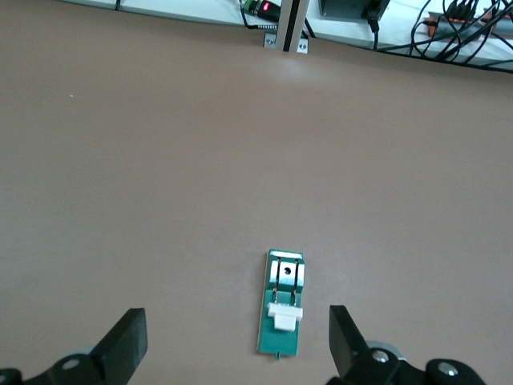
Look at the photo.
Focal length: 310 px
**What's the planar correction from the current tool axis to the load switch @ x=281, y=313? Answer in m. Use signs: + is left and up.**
-0.035, -0.079

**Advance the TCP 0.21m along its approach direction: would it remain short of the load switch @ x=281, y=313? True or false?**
False.

